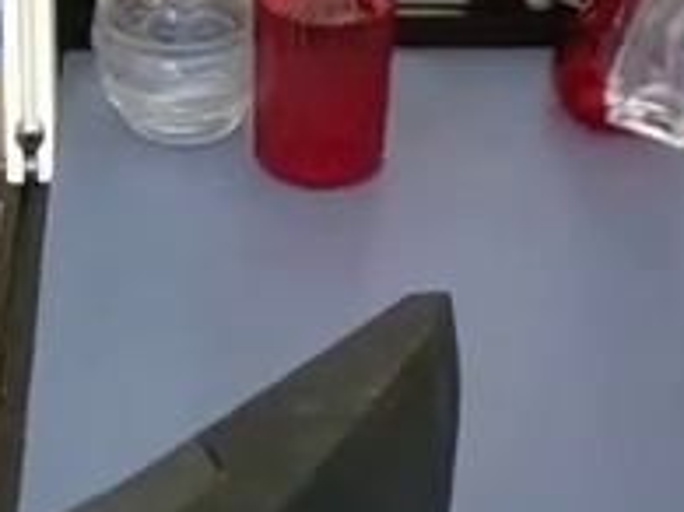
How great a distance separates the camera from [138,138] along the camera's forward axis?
0.545m

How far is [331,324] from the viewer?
1.525 feet

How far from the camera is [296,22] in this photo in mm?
477

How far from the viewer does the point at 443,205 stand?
52.2 cm

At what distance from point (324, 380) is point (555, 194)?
45.3 centimetres

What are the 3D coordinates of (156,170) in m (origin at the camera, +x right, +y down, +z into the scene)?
(-0.077, -0.039, 0.529)

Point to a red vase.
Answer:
(608, 26)

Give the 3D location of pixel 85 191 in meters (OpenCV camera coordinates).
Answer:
(-0.103, -0.029, 0.516)

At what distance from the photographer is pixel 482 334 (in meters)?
0.464

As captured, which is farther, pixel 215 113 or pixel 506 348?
pixel 215 113

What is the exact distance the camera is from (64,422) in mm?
428

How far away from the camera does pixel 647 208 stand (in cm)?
52.6

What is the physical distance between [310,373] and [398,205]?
432 millimetres

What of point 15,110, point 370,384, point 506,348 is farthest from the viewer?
point 15,110

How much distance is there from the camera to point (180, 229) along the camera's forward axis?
0.503 m

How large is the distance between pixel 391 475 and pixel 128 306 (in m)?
0.390

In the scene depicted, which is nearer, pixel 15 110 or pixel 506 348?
pixel 506 348

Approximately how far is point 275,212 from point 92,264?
7.6 cm
